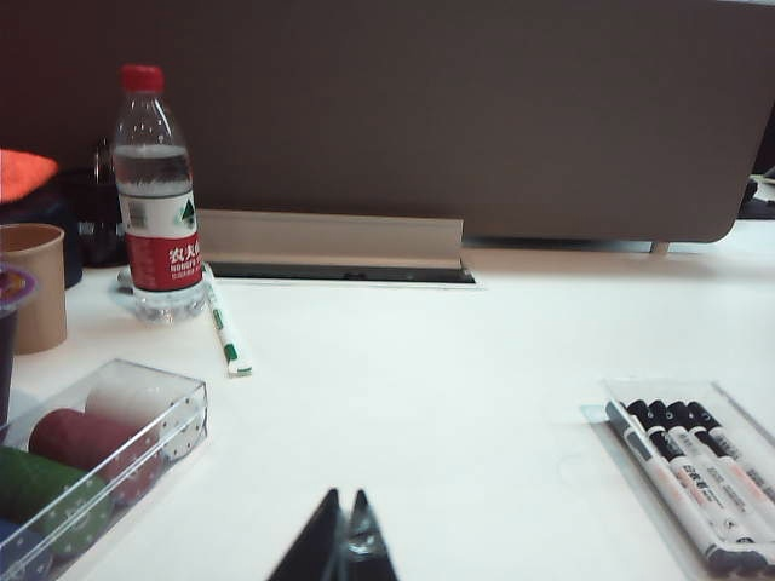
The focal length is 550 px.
- The box at (733, 410) sideways from the fingers: how far, in inches? Roughly is fine. Leave out the unit. Use signs: + is right.
= 10
- How much further along its pointing direction must the tool tip go to reach the level of the box at (733, 410), in inches? Roughly is fine. Leave out the unit.
= 10
